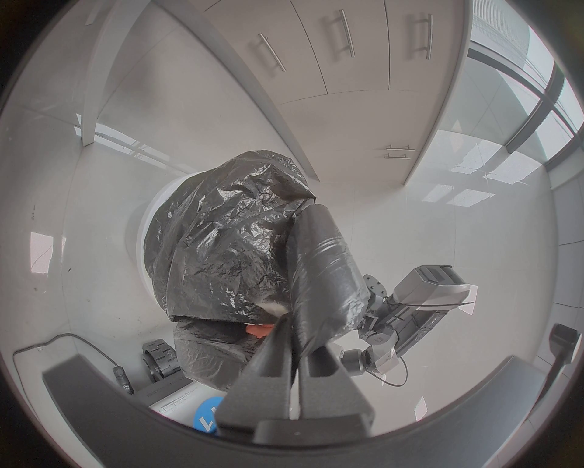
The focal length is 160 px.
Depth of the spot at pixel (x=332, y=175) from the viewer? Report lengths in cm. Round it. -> The spot at pixel (x=332, y=175) sits about 112 centimeters away.
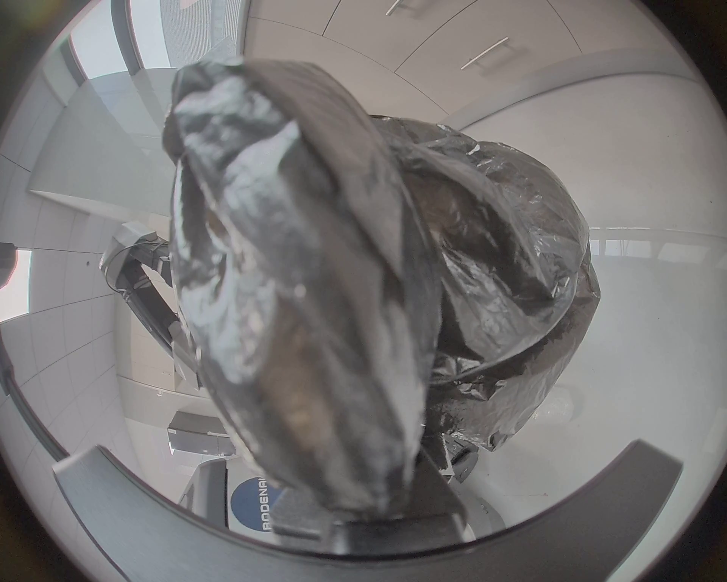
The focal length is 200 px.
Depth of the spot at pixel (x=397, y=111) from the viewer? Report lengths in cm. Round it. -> The spot at pixel (x=397, y=111) sits about 51 centimeters away.
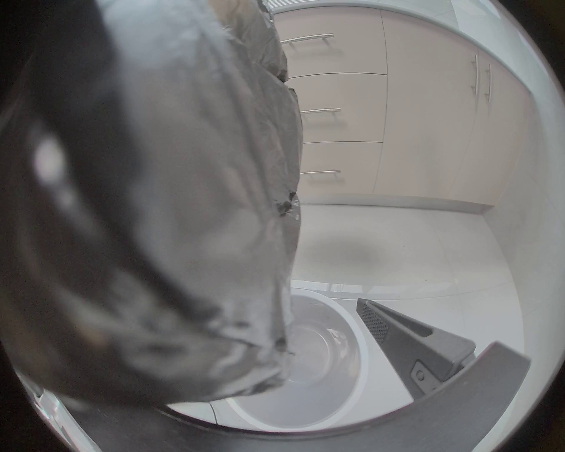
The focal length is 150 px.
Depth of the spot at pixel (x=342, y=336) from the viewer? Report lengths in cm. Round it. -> The spot at pixel (x=342, y=336) sits about 23 centimeters away.
